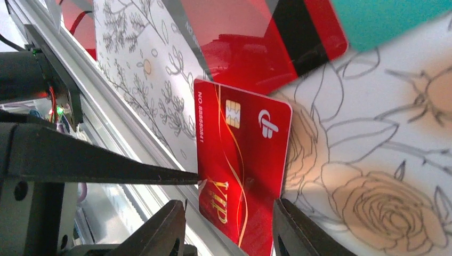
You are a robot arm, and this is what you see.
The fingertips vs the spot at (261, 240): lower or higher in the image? Higher.
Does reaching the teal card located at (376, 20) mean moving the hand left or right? Right.
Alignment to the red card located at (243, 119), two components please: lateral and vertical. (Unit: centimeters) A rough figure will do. 0 cm right / 3 cm up.
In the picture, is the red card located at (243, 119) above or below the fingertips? Above.
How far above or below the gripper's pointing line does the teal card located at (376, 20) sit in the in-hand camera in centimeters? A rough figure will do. 7 cm up.
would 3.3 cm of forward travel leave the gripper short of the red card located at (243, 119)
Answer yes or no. No.
